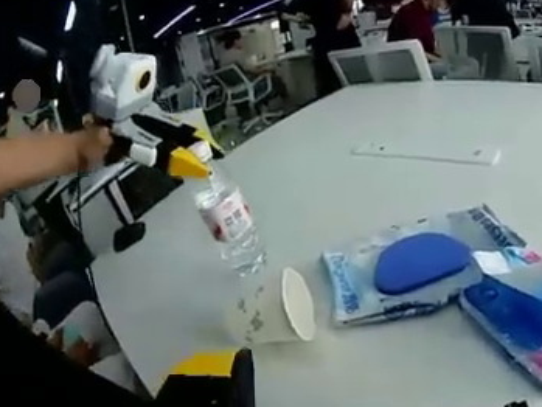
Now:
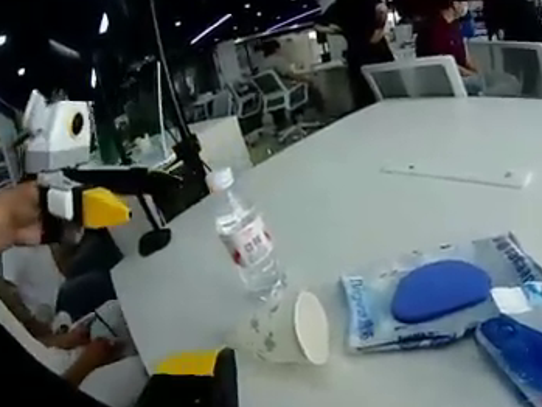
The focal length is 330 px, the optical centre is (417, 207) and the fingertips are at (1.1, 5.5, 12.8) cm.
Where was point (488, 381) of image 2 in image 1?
[475, 344]
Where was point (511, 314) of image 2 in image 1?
[494, 275]
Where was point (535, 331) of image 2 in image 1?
[517, 291]
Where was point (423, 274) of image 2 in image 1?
[402, 247]
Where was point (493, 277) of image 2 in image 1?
[471, 246]
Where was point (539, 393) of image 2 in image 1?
[526, 352]
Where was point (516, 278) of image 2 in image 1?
[494, 245]
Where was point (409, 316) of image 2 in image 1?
[392, 288]
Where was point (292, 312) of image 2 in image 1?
[279, 288]
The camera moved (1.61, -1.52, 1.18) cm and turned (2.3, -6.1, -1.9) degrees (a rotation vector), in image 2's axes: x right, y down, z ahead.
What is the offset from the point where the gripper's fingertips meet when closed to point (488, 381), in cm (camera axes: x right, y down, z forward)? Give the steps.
Match in image 1: (475, 344)
Lens distortion: too large to triangulate
Estimated depth ≈ 26.9 cm
Right of the camera ≈ 6.5 cm
Down from the camera ≈ 16.1 cm
Offset = (right, down, depth) - fingertips = (6.5, 16.1, 26.9) - (1.1, 5.5, 12.8) = (5.4, 10.6, 14.1) cm
Between the fingers? no
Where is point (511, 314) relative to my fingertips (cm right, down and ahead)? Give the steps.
Match in image 1: (494, 275)
Lens distortion: too large to triangulate
Estimated depth ≈ 24.5 cm
Right of the camera ≈ 7.5 cm
Down from the camera ≈ 8.5 cm
Offset = (right, down, depth) - fingertips = (7.5, 8.5, 24.5) - (1.1, 5.5, 12.8) = (6.4, 3.0, 11.7) cm
Between the fingers? no
